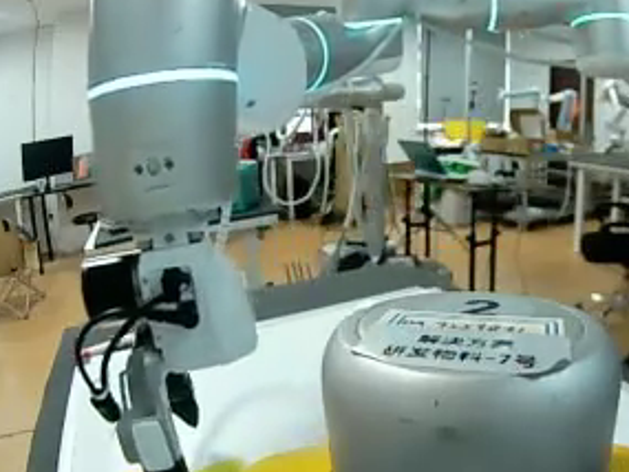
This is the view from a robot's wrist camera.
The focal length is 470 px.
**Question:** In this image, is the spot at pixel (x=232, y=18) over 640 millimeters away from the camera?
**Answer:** No

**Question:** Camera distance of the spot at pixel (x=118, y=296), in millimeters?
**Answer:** 274 millimeters

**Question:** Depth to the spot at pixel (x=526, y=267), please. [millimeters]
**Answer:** 3101 millimeters

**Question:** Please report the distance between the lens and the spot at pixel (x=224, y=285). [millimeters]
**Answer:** 292 millimeters

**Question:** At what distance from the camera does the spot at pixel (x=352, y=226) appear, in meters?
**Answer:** 2.605 meters

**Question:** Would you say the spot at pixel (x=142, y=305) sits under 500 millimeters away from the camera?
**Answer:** Yes

